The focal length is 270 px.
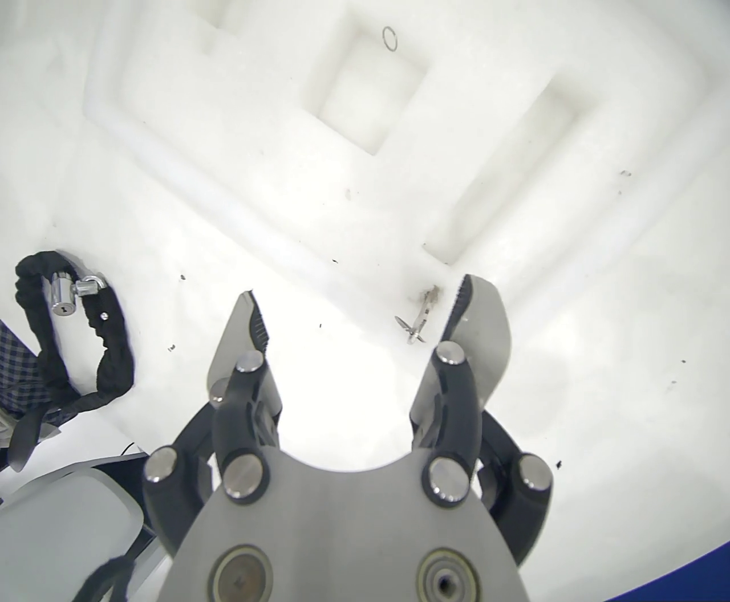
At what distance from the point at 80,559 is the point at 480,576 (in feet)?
1.818

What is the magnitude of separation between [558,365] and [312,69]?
0.232 metres

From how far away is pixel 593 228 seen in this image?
12.1cm

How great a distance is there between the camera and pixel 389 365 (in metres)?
0.214

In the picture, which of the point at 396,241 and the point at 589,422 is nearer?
the point at 396,241

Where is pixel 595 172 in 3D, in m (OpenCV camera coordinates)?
(0.111, -0.056, 0.115)

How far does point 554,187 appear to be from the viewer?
0.400 feet

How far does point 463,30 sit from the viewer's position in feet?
0.361

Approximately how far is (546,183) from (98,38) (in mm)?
266

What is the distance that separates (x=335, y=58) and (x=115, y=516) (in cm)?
61.3

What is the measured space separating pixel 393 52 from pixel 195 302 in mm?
238

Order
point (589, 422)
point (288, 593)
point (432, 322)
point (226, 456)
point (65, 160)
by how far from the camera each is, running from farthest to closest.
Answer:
point (65, 160), point (589, 422), point (432, 322), point (226, 456), point (288, 593)

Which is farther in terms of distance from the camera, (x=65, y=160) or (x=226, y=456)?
(x=65, y=160)

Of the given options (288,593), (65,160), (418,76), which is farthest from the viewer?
(65,160)

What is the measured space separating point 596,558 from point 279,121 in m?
0.442

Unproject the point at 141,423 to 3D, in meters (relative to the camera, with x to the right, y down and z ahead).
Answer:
(-0.270, 0.166, 0.338)

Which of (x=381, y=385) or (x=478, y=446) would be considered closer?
(x=478, y=446)

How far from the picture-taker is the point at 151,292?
0.847 feet

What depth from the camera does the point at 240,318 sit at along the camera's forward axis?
0.349 feet

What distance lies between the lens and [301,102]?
0.138 meters

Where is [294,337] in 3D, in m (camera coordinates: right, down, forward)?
(-0.050, 0.037, 0.230)

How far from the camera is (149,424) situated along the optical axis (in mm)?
333

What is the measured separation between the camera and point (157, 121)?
0.157 m
